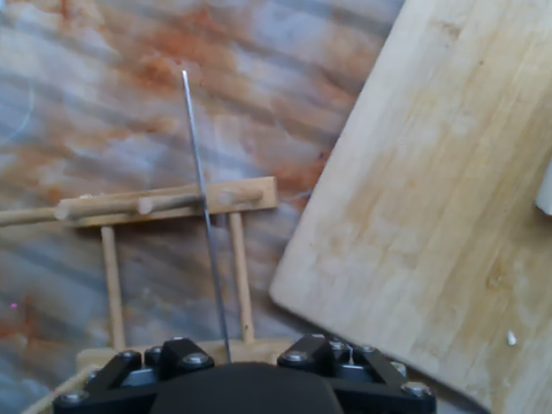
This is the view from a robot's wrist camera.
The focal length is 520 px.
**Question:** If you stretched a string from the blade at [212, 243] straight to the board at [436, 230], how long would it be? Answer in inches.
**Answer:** 5.9 inches.

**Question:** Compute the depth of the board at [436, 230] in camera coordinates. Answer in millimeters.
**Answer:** 329 millimeters.

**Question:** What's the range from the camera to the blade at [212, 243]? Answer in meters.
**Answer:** 0.366 meters.

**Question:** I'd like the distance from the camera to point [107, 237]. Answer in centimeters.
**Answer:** 37.2 centimeters.

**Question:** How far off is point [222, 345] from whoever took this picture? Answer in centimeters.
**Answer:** 36.5 centimeters.

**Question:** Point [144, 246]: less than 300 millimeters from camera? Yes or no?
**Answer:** No.

